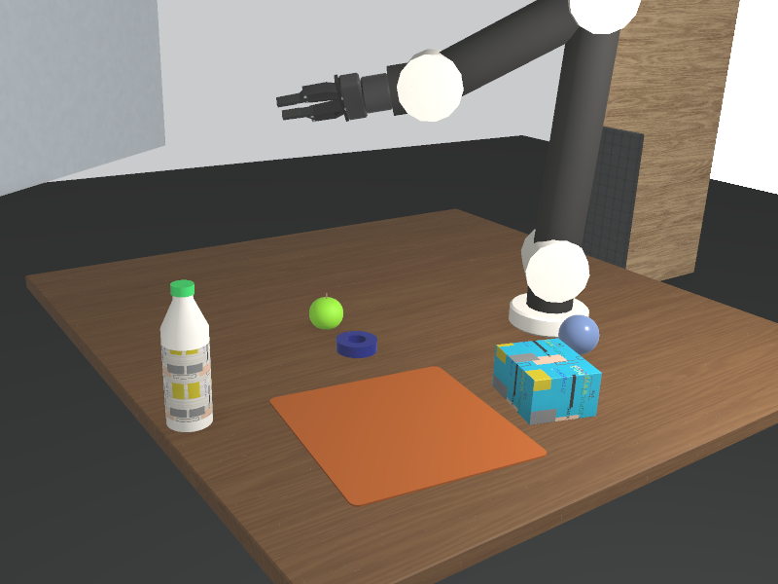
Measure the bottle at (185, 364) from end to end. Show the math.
Actual span ~ 20.5 cm
Edges: (182, 280), (189, 431)
Span in the image = sqrt((189 - 182)**2 + (431 - 280)**2) = 151 px
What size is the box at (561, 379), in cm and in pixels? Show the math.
Actual span ~ 16.6 cm
Edges: (493, 387), (601, 375)
Span in the image = sqrt((601 - 493)**2 + (387 - 375)**2) = 109 px
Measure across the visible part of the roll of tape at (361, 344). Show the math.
Actual span ~ 6.5 cm
Edges: (336, 344), (376, 344)
Span in the image = 376 - 336 = 40 px
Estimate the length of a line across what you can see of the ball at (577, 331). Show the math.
Actual span ~ 6.4 cm
Edges: (564, 320), (595, 345)
Span in the image = sqrt((595 - 564)**2 + (345 - 320)**2) = 40 px
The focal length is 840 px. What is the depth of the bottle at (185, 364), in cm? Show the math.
Distance = focal length * actual span / span in the image = 840 * 20.5 / 151 = 114.0 cm
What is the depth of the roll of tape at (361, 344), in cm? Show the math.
Distance = focal length * actual span / span in the image = 840 * 6.5 / 40 = 136.5 cm
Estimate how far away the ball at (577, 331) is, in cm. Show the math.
Distance = focal length * actual span / span in the image = 840 * 6.4 / 40 = 134.4 cm
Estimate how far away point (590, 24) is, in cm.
129.1
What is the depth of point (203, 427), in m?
1.130
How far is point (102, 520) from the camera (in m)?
1.985
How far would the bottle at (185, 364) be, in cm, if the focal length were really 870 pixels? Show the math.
Distance = focal length * actual span / span in the image = 870 * 20.5 / 151 = 118.1 cm
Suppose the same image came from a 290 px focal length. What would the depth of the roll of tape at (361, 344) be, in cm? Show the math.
Distance = focal length * actual span / span in the image = 290 * 6.5 / 40 = 47.1 cm
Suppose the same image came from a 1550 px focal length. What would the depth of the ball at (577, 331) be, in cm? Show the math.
Distance = focal length * actual span / span in the image = 1550 * 6.4 / 40 = 248.0 cm
